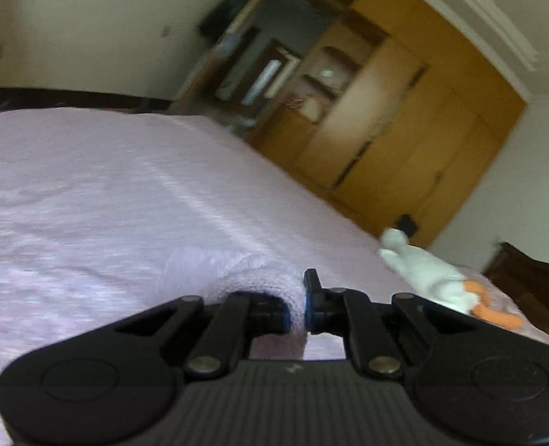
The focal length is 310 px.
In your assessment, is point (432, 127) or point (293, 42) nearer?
point (432, 127)

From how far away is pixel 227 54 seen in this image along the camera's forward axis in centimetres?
274.8

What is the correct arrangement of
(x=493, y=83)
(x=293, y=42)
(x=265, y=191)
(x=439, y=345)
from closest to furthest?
1. (x=439, y=345)
2. (x=265, y=191)
3. (x=493, y=83)
4. (x=293, y=42)

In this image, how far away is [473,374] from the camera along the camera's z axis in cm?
5.0

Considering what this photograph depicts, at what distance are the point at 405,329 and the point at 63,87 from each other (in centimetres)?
201.4

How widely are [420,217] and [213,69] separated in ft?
8.095

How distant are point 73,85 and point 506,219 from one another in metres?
3.270

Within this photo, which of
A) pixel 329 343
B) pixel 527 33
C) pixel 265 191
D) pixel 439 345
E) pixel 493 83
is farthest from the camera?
pixel 493 83

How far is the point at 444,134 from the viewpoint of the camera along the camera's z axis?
2.468 meters

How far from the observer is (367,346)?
6.8 cm

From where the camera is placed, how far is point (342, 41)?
2641mm

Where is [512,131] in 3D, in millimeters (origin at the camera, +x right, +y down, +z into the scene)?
(2412, -900, 2357)

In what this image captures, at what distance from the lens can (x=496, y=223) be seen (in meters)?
2.094

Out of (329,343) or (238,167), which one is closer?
(329,343)

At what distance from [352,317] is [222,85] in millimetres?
3611

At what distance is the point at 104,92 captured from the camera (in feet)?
6.017

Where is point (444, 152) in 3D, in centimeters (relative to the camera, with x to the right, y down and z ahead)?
(158.3, -64.5, 252.3)

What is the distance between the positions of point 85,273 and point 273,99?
2.963 m

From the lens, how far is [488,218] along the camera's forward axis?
222.6cm

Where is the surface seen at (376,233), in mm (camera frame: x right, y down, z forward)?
(957, 104, 2812)

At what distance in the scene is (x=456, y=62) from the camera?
2219mm

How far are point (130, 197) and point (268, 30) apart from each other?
3.439 metres

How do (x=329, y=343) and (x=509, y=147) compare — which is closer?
(x=329, y=343)
